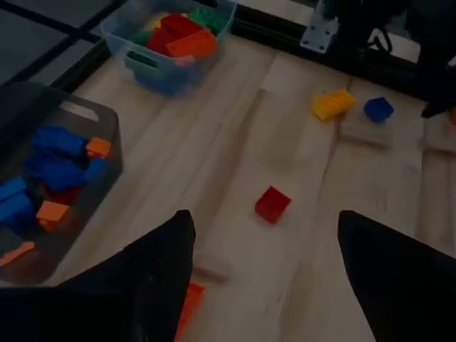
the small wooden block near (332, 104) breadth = 3.9 cm
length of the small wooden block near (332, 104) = 7.0 cm
